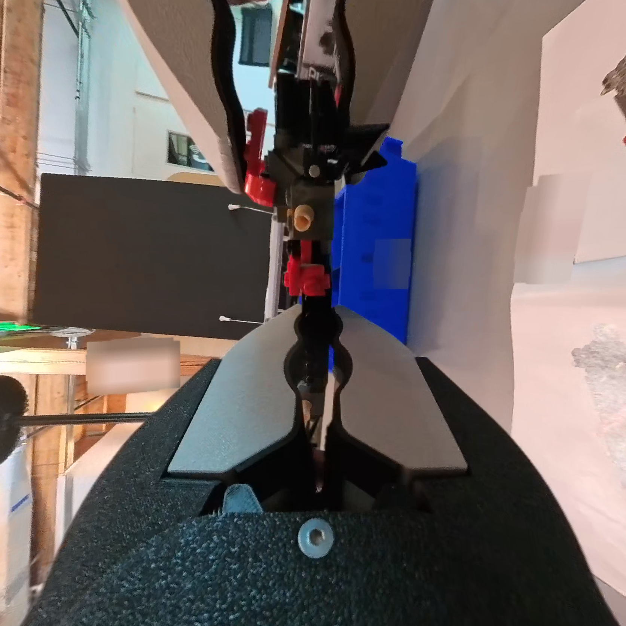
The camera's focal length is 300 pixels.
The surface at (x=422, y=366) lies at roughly 9.0 centimetres from the camera.
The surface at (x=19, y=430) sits 142.8 centimetres from the camera.
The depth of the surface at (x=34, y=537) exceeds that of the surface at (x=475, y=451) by 366.3 centimetres.
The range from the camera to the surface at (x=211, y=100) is 8.7 centimetres.
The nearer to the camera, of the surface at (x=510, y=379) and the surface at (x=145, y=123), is the surface at (x=510, y=379).
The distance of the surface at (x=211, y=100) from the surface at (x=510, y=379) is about 27.0 centimetres.
